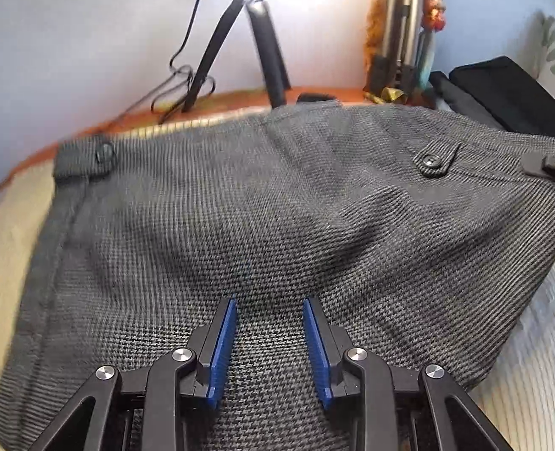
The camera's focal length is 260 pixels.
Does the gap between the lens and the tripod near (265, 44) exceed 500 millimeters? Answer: No
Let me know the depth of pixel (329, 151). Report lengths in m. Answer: Roughly 0.175 meters
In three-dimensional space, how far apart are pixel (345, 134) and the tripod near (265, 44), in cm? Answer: Roughly 12.3 centimeters
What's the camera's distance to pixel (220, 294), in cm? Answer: Roughly 11.6 centimeters
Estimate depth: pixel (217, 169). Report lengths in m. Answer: Roughly 0.166 meters
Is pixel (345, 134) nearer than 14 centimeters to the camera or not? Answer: No
